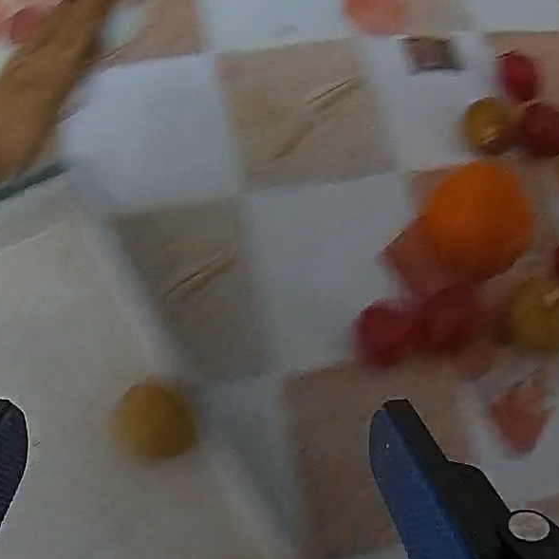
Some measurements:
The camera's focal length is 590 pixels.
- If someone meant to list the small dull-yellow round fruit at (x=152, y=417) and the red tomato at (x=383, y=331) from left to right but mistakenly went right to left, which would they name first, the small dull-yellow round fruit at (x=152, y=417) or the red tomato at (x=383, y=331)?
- The red tomato.
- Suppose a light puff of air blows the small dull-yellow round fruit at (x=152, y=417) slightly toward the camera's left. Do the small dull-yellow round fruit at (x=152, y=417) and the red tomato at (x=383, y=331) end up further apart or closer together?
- Further apart.
